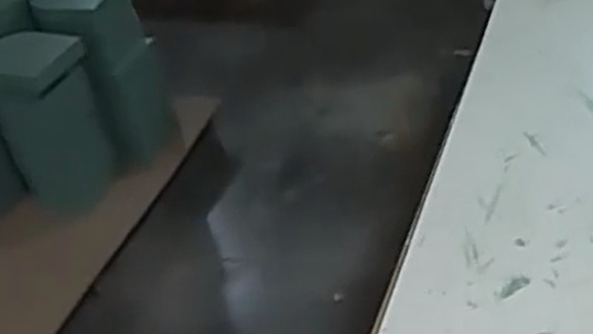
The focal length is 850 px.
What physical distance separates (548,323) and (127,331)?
4.438 ft

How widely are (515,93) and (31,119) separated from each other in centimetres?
130.7

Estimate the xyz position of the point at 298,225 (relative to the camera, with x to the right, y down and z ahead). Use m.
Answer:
(0.007, 0.127, 1.915)

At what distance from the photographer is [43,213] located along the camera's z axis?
1981 millimetres

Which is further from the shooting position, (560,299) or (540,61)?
(540,61)

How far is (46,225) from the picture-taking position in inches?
76.55

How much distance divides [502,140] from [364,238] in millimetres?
1181

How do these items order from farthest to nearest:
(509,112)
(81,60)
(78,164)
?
(78,164)
(81,60)
(509,112)

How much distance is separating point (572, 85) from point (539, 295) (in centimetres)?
24.2

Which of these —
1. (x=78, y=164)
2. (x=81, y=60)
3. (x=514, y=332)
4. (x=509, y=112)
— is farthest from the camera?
(x=78, y=164)

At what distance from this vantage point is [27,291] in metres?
1.855

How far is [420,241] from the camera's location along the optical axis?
1.991 ft

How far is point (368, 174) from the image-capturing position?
6.567ft

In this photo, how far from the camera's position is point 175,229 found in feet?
6.250

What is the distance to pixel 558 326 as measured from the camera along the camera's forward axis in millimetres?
546

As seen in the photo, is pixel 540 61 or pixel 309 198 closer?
pixel 540 61

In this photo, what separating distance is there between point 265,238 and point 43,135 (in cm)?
50.8

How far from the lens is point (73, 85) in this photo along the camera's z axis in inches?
68.49

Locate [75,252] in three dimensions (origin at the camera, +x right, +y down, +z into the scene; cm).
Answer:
(-45.9, 17.7, 187.6)

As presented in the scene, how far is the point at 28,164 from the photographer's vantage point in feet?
6.310

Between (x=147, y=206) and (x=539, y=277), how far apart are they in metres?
1.437

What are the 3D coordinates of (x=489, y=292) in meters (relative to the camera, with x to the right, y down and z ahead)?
(0.130, 0.084, 0.570)
